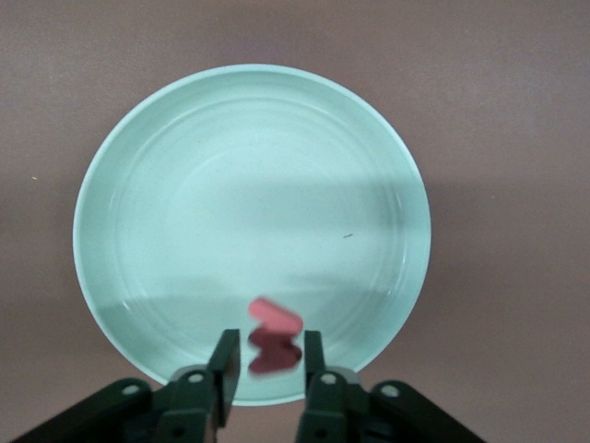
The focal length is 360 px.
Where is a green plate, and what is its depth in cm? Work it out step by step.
Pixel: (250, 184)
Edge pixels: (82, 182), (423, 284)
Span in pixels = sqrt((423 - 82)^2 + (284 - 182)^2) = 356 px
Real span ≈ 19.8 cm
Depth = focal length * real span / span in pixels = 360 * 19.8 / 356 = 20.0 cm
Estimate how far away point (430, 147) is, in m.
0.226
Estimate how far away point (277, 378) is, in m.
0.233
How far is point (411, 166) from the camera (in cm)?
19.9
